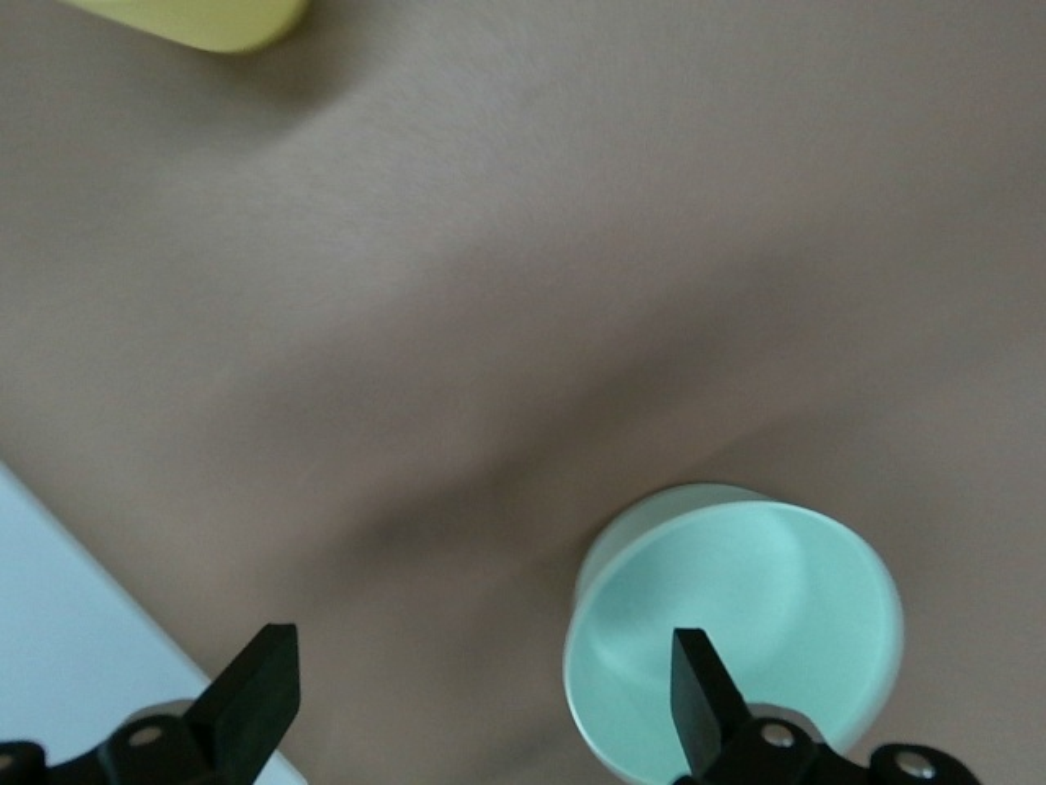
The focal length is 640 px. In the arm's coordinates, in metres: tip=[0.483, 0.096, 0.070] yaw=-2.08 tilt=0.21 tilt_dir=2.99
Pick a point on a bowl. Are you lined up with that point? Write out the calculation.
Bowl: pixel (768, 620)
Spot straight below the gripper: (484, 499)
Error right in the image ≈ 0.121 m
Error up in the image ≈ -0.064 m
Image right, in the arm's axes = (cos(yaw), sin(yaw)) = (cos(-2.08), sin(-2.08)) = (-0.487, -0.873)
Image up, in the arm's axes = (-sin(yaw), cos(yaw)) = (0.873, -0.487)
Move = error right · image right + error up · image up = 0.121 · (-0.487, -0.873) + (-0.064) · (0.873, -0.487) = (-0.115, -0.074) m
Goal = tip + move = (0.483, 0.096) + (-0.115, -0.074) = (0.368, 0.022) m
Distance to move = √((-0.115)² + (-0.074)²) = 0.137 m
Lined up (within 0.02 m)? 0.137 ≥ 0.02, so no
